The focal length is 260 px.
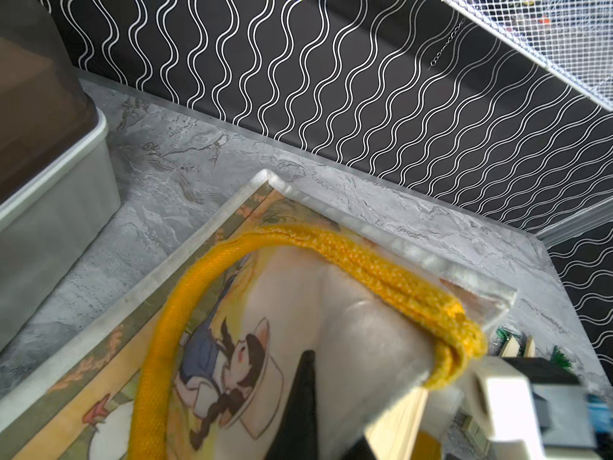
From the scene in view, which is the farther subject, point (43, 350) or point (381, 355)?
point (43, 350)

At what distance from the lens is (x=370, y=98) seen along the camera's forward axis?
434 mm

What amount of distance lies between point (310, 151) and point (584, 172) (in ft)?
1.98

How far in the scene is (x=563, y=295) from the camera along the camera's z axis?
58.6 cm

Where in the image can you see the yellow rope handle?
[358, 256]

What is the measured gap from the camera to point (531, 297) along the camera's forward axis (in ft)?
1.78

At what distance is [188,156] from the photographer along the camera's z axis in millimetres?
404

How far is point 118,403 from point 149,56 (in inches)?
17.29

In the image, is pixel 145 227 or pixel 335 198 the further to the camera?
pixel 335 198

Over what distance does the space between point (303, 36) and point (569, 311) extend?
78.7 centimetres

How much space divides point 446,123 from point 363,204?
21.1 cm

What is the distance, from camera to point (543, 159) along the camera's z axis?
503mm

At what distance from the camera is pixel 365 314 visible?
87 mm

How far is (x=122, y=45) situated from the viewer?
0.40m

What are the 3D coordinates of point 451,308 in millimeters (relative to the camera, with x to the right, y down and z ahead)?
(43, 21, 74)

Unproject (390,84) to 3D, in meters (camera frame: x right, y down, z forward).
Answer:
(0.142, -0.228, 0.412)

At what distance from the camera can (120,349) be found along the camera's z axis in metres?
0.24

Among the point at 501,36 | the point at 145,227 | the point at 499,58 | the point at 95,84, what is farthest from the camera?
the point at 95,84
